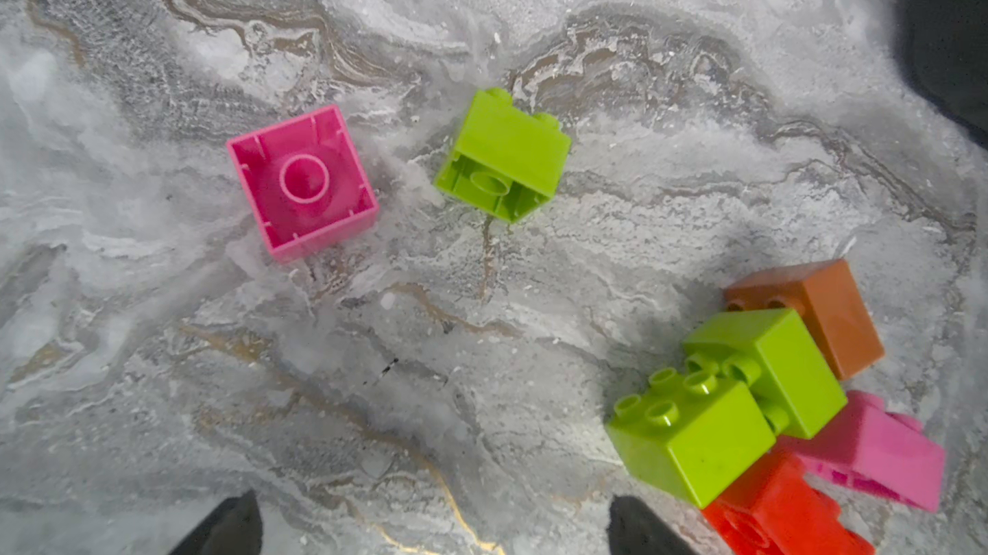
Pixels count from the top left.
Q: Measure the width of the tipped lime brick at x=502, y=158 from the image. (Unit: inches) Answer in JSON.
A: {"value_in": 1.2}
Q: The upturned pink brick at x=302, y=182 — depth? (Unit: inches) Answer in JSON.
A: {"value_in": 5.2}
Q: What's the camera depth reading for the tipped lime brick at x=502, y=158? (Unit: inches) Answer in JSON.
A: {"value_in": 5.1}
